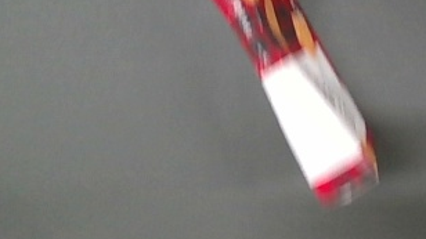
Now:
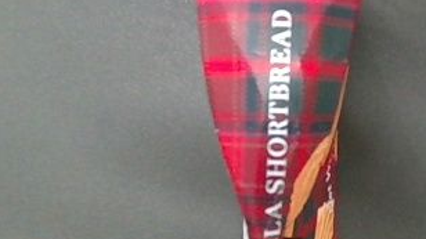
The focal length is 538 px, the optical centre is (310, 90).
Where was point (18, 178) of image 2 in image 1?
[151, 69]
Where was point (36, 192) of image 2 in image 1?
[162, 73]
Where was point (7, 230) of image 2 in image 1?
[155, 96]
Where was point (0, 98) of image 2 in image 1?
[127, 34]
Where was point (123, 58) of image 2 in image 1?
out of view
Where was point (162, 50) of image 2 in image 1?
out of view
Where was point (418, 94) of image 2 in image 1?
out of view
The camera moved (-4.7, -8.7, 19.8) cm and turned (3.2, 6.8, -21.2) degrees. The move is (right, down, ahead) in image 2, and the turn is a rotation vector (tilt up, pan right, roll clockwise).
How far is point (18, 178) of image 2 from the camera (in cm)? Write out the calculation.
Same point in image 1: (151, 69)
Lens distortion: small
Corrected for the turn = (151, 69) rotated by (-3.2, -6.8, 21.2) degrees = (95, 28)
Parallax in y = 28 - 178 = -150 px
Pixels from centre = 28 - 90 = -62 px
Depth = (focal length × move down - pixels from centre × move ahead) / parallax = (538 × (-8.7) - (-62) × 19.8) / (-150) = (-4680.6 - (-1227.6)) / (-150) = -3453 / (-150) = 23.0 cm
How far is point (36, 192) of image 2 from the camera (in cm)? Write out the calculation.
Same point in image 1: (162, 73)
Lens distortion: small
Corrected for the turn = (162, 73) rotated by (-3.2, -6.8, 21.2) degrees = (104, 36)
Parallax in y = 36 - 192 = -156 px
Pixels from centre = 36 - 90 = -54 px
Depth = (focal length × move down - pixels from centre × move ahead) / parallax = (538 × (-8.7) - (-54) × 19.8) / (-156) = (-4680.6 - (-1069.2)) / (-156) = -3611.4 / (-156) = 23.2 cm
